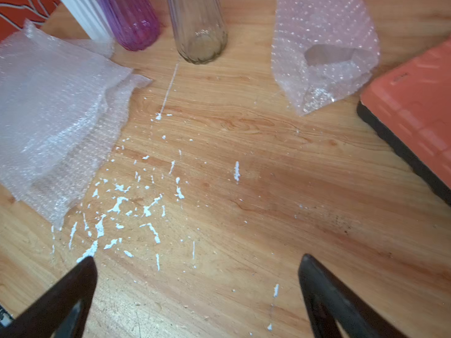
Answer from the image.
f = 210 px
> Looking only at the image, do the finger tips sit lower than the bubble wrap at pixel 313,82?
Yes.
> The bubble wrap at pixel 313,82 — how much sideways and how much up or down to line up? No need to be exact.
Approximately 5 inches right and 2 inches up.
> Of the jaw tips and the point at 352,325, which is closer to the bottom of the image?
The point at 352,325 is nearer the bottom of the image than the jaw tips.
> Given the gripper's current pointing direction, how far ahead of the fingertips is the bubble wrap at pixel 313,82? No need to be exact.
Approximately 8 inches.
